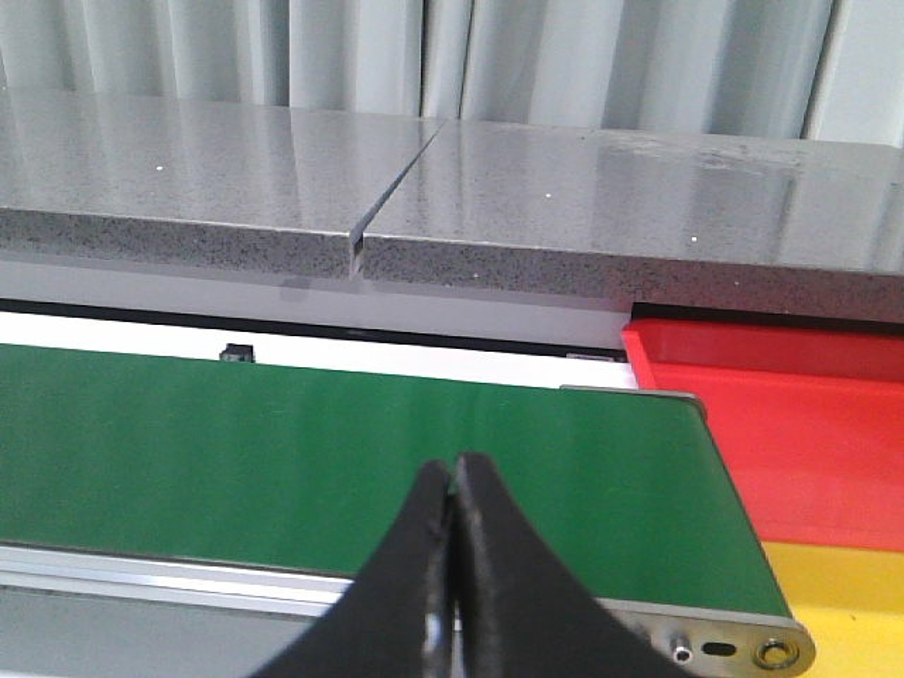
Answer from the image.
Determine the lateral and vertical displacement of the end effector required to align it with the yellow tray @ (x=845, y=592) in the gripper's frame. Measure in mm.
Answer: Right 189 millimeters, down 171 millimeters
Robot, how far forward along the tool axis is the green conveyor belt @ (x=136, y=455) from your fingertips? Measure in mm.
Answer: 176 millimeters
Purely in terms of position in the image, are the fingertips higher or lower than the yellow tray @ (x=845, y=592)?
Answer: Higher
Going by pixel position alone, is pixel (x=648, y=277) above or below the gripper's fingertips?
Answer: Above
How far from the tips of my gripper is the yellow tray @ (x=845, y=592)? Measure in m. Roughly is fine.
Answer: 0.31 meters
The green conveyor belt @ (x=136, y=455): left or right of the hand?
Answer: Left
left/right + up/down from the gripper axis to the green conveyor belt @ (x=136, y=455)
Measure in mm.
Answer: Left 145 millimeters, down 96 millimeters
